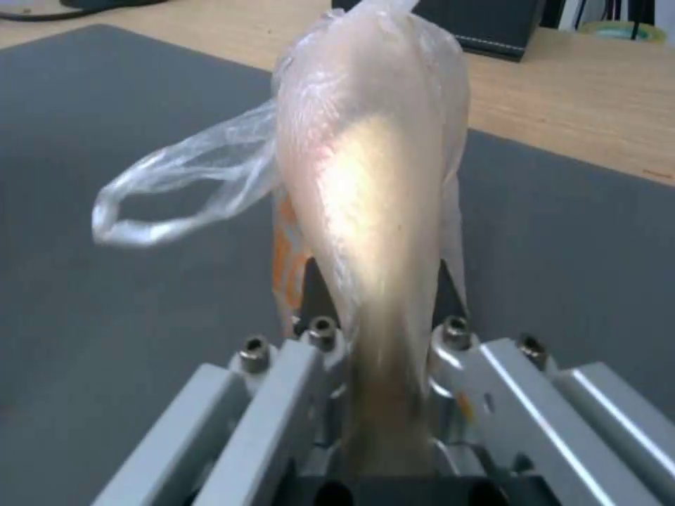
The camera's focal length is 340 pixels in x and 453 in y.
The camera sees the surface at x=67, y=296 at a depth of 14 centimetres.
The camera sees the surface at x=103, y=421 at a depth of 11 centimetres.
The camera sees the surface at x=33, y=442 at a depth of 10 centimetres.
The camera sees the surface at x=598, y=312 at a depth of 13 centimetres.
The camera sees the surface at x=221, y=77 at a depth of 27 centimetres.
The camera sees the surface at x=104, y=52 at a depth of 31 centimetres.
